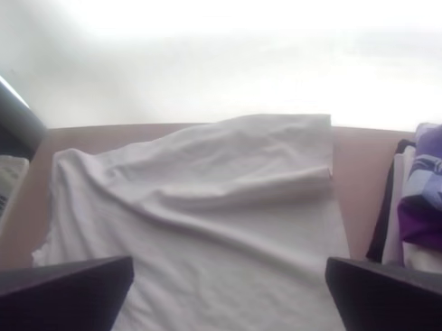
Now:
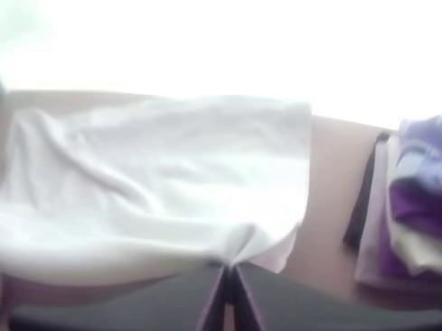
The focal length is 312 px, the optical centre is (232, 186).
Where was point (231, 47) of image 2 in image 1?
[250, 68]
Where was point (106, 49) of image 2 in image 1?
[133, 82]
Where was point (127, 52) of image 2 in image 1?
[154, 83]
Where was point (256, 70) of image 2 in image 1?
[277, 87]
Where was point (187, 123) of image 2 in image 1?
[215, 150]
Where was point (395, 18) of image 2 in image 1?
[402, 17]
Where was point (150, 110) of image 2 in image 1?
[180, 140]
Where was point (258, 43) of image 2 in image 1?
[274, 61]
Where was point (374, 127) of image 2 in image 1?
[395, 131]
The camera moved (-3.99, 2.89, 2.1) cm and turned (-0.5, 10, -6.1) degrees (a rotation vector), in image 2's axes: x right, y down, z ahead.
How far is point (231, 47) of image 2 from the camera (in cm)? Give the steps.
Match in image 1: (250, 68)
Lens distortion: too large to triangulate
Estimated depth ≈ 54.4 cm
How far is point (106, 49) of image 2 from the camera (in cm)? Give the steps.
Match in image 1: (133, 82)
Lens distortion: too large to triangulate
Estimated depth ≈ 63.6 cm
